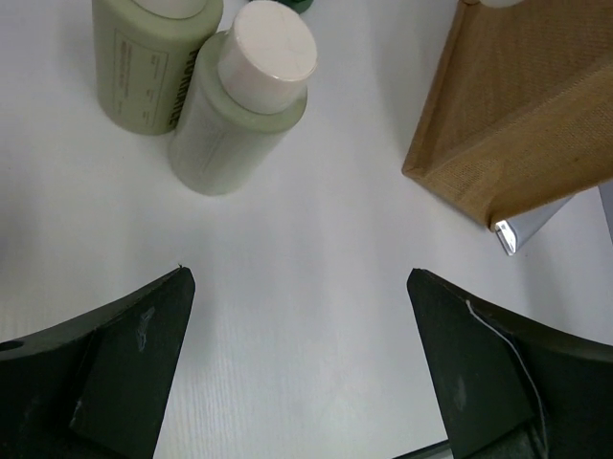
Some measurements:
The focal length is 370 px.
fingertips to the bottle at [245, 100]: 10.8cm
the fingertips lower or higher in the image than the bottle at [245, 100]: lower
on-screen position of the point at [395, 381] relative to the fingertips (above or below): below
